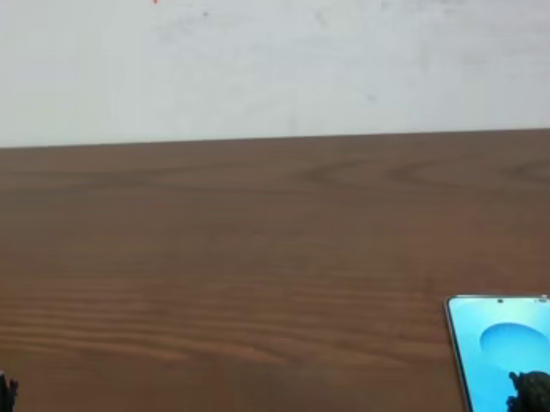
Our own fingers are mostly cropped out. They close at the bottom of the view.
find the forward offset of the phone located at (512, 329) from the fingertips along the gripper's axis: 18.9 centimeters.
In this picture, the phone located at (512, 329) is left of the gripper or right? Right.
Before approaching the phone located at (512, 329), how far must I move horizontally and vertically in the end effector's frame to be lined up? 15.9 centimeters right, 13.2 centimeters down.
